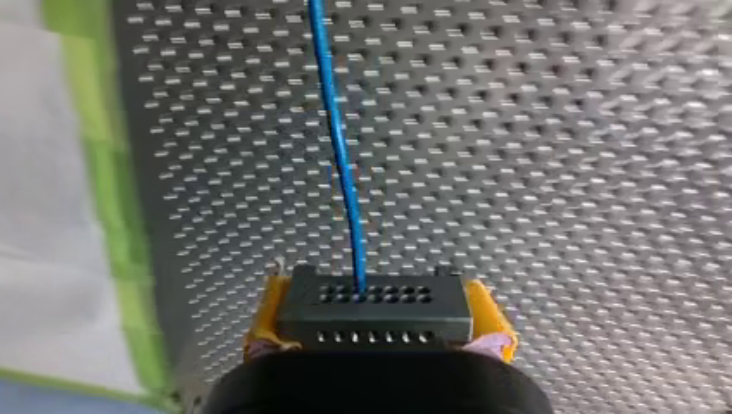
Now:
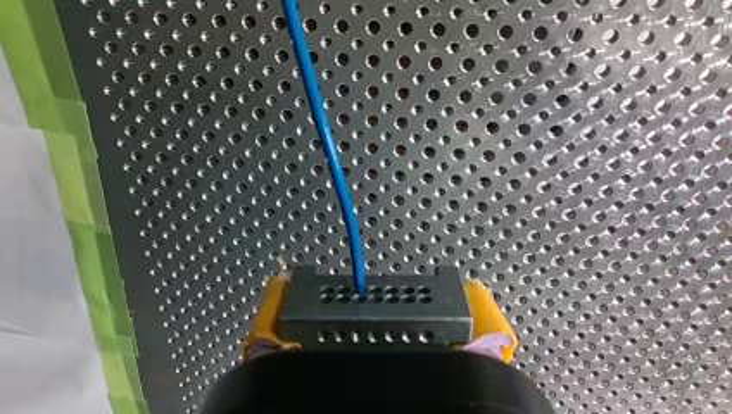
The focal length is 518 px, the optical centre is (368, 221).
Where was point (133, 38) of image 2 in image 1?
out of view
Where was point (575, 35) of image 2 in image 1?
out of view
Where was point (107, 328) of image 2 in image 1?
[122, 255]
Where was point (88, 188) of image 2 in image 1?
[101, 100]
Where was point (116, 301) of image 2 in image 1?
[131, 226]
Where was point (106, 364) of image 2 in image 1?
[119, 293]
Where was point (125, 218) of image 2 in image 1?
[141, 135]
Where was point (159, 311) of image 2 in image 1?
[177, 238]
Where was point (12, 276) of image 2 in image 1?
[19, 198]
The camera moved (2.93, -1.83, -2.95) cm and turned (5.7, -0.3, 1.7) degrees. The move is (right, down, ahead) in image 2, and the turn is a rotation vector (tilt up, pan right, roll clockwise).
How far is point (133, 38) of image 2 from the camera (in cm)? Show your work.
In image 1: out of view, so can't triangulate
Estimated depth ≈ 34.9 cm
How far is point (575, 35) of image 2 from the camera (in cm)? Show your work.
In image 1: out of view, so can't triangulate
Estimated depth ≈ 31.1 cm
